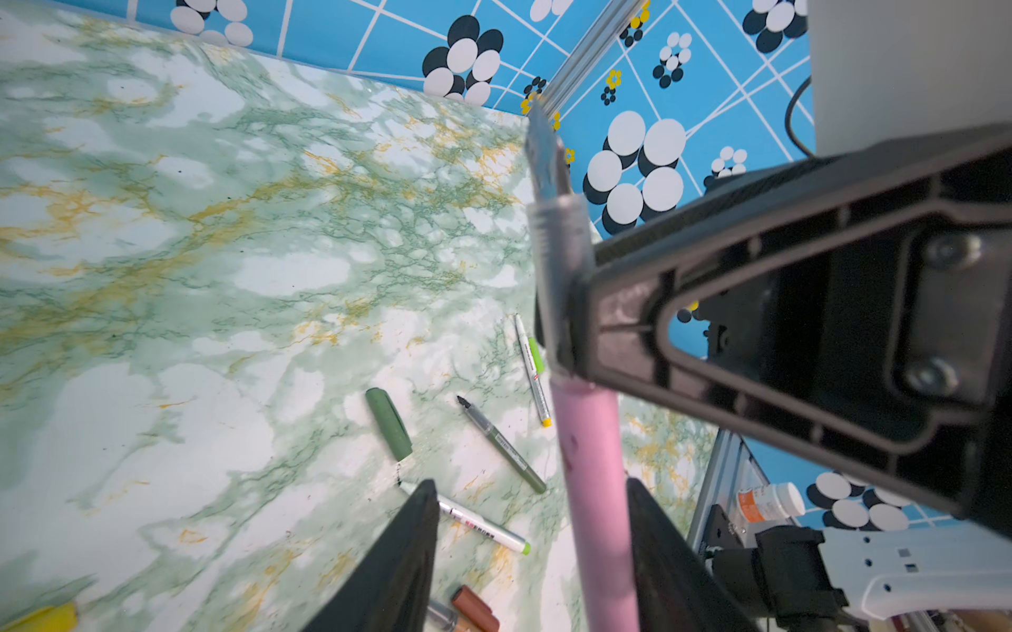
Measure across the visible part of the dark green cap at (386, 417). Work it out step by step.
True size ≈ 5.7 cm
Edges: (372, 388), (406, 456)
Size in pixels = √((406 − 372)² + (456 − 388)²) = 76 px
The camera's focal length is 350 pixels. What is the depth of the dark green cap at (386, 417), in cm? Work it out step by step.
Depth = focal length × true size ÷ size in pixels = 350 × 5.7 ÷ 76 = 26.2 cm
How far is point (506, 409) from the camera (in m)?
0.370
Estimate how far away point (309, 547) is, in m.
0.224
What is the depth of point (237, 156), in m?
0.309
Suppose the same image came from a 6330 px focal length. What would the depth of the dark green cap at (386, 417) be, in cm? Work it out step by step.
Depth = focal length × true size ÷ size in pixels = 6330 × 5.7 ÷ 76 = 474.8 cm
